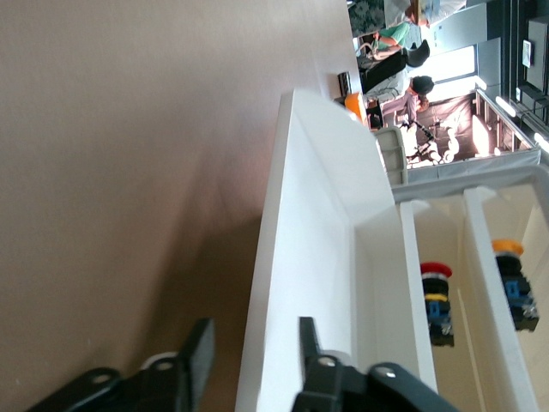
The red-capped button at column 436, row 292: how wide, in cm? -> Roughly 2.3 cm.
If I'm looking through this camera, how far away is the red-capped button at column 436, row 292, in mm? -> Looks like 328 mm.
